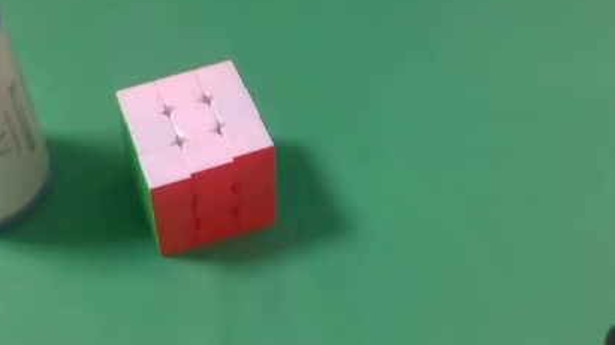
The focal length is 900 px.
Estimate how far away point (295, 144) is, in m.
0.456
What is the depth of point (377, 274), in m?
0.406
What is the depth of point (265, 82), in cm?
48.5
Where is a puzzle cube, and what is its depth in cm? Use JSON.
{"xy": [199, 147], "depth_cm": 38.2}
